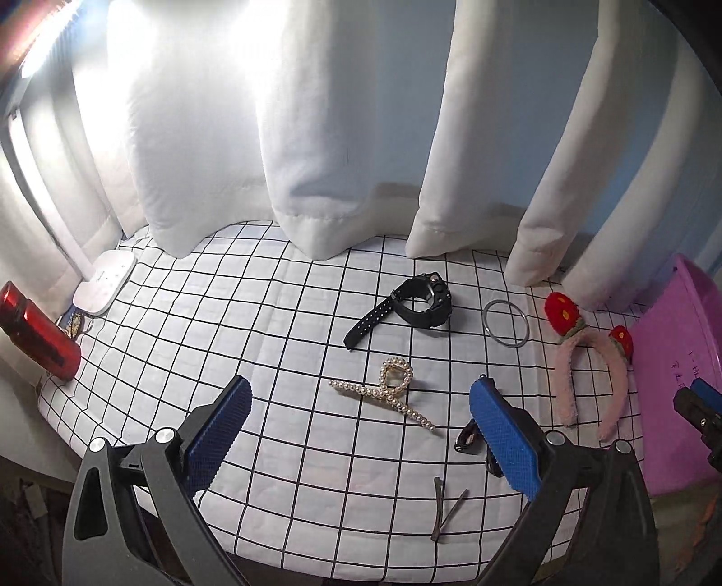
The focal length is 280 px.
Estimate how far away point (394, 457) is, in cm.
23.8
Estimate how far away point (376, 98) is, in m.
0.231
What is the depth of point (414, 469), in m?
0.230
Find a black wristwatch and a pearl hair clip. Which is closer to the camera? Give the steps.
Black wristwatch: pixel (429, 287), depth ≈ 30.8 cm
Pearl hair clip: pixel (387, 393), depth ≈ 26.1 cm
Depths: 26.1 < 30.8
Closer to the camera: pearl hair clip
